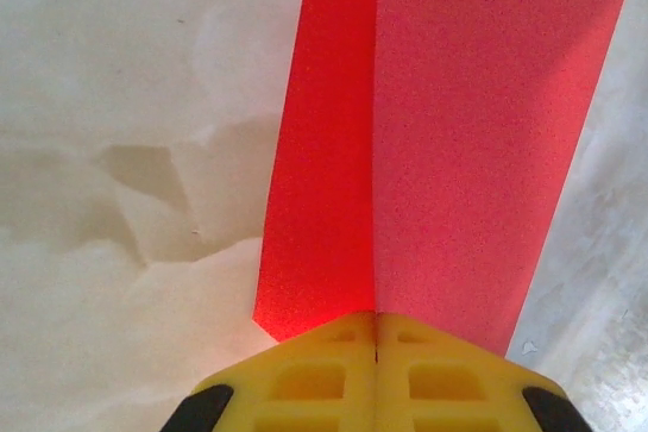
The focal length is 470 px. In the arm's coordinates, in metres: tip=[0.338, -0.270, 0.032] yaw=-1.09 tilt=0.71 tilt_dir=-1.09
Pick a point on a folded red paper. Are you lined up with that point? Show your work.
Folded red paper: pixel (476, 91)
Going straight down, the gripper lands at: (346, 309)
Offset right in the image ~ 0.036 m
Offset up in the image ~ 0.041 m
Image right, in the arm's axes = (cos(yaw), sin(yaw)) = (cos(-1.09), sin(-1.09)) = (0.462, -0.887)
Image up, in the arm's axes = (-sin(yaw), cos(yaw)) = (0.887, 0.462)
Move = offset right * image right + offset up * image up = 0.036 * (0.462, -0.887) + 0.041 * (0.887, 0.462) = (0.053, -0.013) m
Target = tip + move = (0.338, -0.270) + (0.053, -0.013) = (0.391, -0.283) m
Length of the move = sqrt(0.053**2 + (-0.013)**2) = 0.055 m
Lined up (within 0.02 m)? 0.055 >= 0.02, so no
